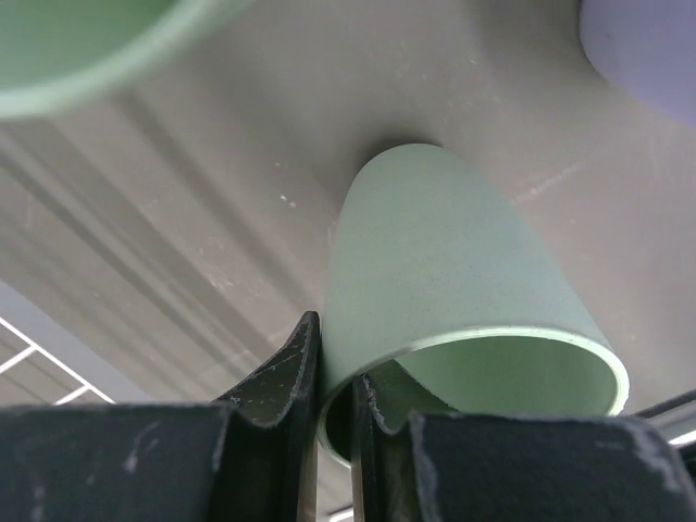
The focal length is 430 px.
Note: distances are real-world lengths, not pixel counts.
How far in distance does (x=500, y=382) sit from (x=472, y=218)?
0.061m

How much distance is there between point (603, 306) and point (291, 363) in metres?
0.198

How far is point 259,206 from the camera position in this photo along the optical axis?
0.629ft

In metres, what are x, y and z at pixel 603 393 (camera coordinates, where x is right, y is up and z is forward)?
(0.067, -0.034, 0.112)

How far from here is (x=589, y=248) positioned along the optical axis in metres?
0.209

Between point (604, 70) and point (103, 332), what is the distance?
258 mm

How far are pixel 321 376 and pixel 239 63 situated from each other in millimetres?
130

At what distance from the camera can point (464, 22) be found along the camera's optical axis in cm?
15.9

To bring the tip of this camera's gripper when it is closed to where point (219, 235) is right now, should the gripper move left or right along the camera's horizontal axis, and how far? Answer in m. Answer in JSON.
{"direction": "left", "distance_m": 0.056}

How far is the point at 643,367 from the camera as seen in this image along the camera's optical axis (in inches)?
9.83

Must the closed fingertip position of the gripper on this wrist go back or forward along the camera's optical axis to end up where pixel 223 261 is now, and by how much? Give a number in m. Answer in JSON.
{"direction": "forward", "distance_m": 0.056}

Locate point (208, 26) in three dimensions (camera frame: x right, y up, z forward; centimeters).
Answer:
(-5.2, 8.8, 15.7)

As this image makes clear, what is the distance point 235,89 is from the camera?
0.168 meters

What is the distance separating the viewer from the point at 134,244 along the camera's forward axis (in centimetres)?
19.8

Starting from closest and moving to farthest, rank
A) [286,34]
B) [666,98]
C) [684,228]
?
[666,98] < [286,34] < [684,228]

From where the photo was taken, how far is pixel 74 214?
0.624 ft

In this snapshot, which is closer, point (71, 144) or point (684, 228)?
point (71, 144)

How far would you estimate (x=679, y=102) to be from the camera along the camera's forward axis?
12.6 cm

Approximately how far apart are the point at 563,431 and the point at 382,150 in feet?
0.527

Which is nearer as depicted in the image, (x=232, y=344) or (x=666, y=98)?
(x=666, y=98)

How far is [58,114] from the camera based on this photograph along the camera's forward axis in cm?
17.0

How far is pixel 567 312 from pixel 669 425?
25.7 cm

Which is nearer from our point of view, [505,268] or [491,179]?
[505,268]

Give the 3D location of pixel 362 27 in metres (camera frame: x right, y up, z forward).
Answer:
(0.006, 0.089, 0.159)

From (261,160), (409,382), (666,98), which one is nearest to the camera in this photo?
(409,382)

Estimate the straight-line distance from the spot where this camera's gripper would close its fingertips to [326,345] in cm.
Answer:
4.0

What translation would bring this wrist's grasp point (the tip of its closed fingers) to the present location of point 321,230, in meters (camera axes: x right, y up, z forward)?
(-0.009, 0.036, 0.050)
